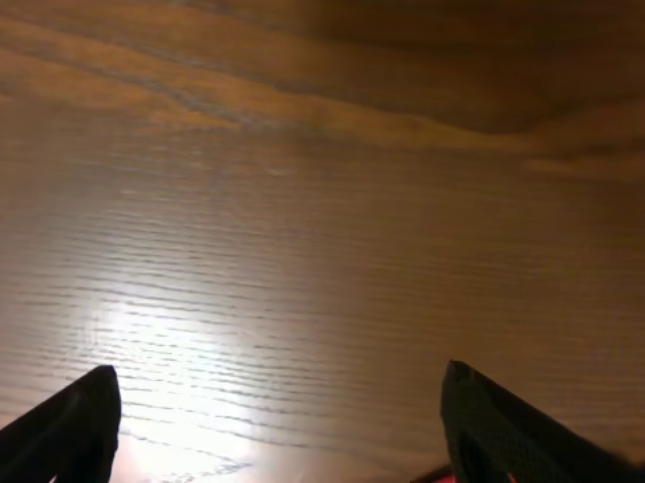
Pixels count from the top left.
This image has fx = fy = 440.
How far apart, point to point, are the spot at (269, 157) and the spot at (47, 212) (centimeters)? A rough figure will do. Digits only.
11

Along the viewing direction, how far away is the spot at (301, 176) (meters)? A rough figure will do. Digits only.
0.21

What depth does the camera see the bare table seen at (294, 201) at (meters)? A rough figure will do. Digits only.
0.22

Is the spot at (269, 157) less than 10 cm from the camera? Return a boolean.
False

